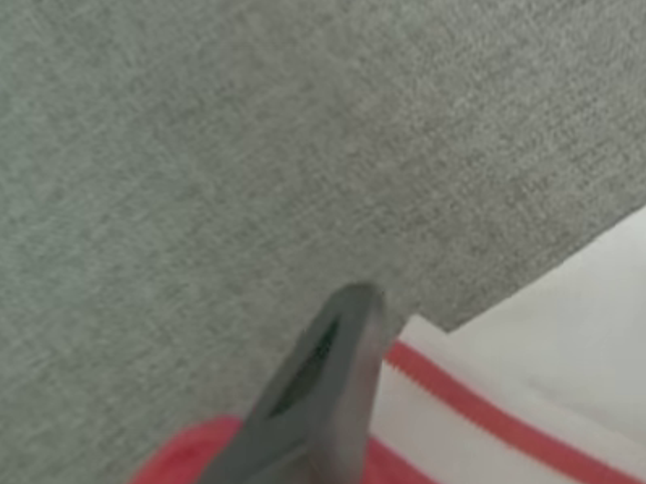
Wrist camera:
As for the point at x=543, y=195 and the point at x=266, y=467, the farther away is the point at x=543, y=195.
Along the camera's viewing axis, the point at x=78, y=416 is 11.5 cm out.
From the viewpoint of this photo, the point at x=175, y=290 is 11.6 cm away.
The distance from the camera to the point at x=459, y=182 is 11.4 cm.
